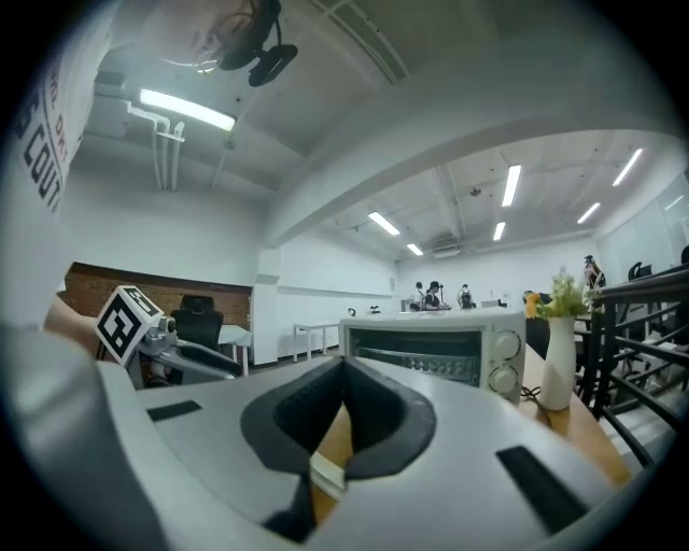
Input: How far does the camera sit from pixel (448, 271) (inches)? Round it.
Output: 216 in
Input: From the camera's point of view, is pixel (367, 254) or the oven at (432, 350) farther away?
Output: pixel (367, 254)
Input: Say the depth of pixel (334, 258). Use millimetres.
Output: 4265 mm
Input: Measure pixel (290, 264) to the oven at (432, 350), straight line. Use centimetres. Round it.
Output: 335 cm
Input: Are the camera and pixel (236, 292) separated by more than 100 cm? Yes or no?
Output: yes
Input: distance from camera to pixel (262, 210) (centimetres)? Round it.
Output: 293 cm
